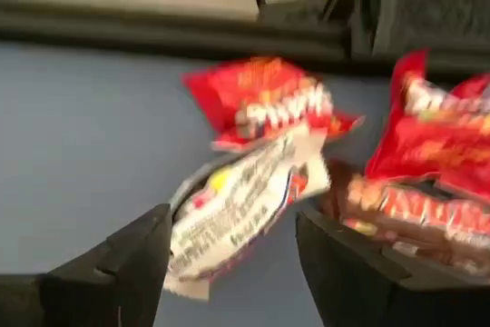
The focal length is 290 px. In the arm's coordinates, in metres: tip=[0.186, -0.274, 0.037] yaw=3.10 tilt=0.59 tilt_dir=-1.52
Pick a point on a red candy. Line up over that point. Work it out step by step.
Red candy: pixel (437, 145)
Spot straight below the gripper: (235, 217)
Offset right in the image ≈ 0.091 m
Offset up in the image ≈ 0.032 m
Image right, in the arm's axes = (cos(yaw), sin(yaw)) = (cos(3.10), sin(3.10)) = (-0.999, 0.042)
Image up, in the arm's axes = (-sin(yaw), cos(yaw)) = (-0.042, -0.999)
Move = offset right × image right + offset up × image up = 0.091 × (-0.999, 0.042) + 0.032 × (-0.042, -0.999) = (-0.092, -0.028) m
Goal = tip + move = (0.186, -0.274) + (-0.092, -0.028) = (0.094, -0.302) m
Distance to move = √((-0.092)² + (-0.028)²) = 0.096 m
Lined up before moving (within 0.02 m)? 0.096 ≥ 0.02, so no
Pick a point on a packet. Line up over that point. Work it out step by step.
Packet: pixel (264, 178)
Spot straight below the gripper: (235, 217)
Offset right in the image ≈ 0.012 m
Offset up in the image ≈ 0.017 m
Image right, in the arm's axes = (cos(yaw), sin(yaw)) = (cos(3.10), sin(3.10)) = (-0.999, 0.042)
Image up, in the arm's axes = (-sin(yaw), cos(yaw)) = (-0.042, -0.999)
Move = offset right × image right + offset up × image up = 0.012 × (-0.999, 0.042) + 0.017 × (-0.042, -0.999) = (-0.013, -0.016) m
Goal = tip + move = (0.186, -0.274) + (-0.013, -0.016) = (0.173, -0.290) m
Distance to move = √((-0.013)² + (-0.016)²) = 0.021 m
Lined up before moving (within 0.02 m)? 0.021 ≥ 0.02, so no
